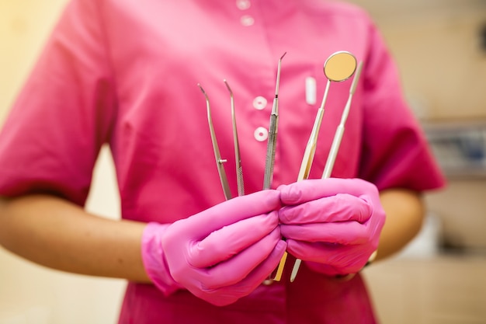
Prompt: Could you figure out which of the pink latex glove at (216,249) and pixel (236,12) is farther away?
A. the pink latex glove at (216,249) B. pixel (236,12)
Response: B.

Prompt: What is the distance between pixel (236,12) and the pink latex glove at (216,249), measured point to point?
A. 26.4 cm B. 51.5 cm C. 195.9 cm D. 100.4 cm
Response: A.

Prompt: What is the depth value of the round mirror head?
A. 87.7 cm B. 181.4 cm C. 42.4 cm
Response: C.

Prompt: Could you check if pixel (178,5) is closer to the camera than 31 cm?
A. Yes B. No
Response: B.

Prompt: Which has more distance from the camera: pixel (241,264) or pixel (211,34)?
A. pixel (241,264) B. pixel (211,34)
Response: B.

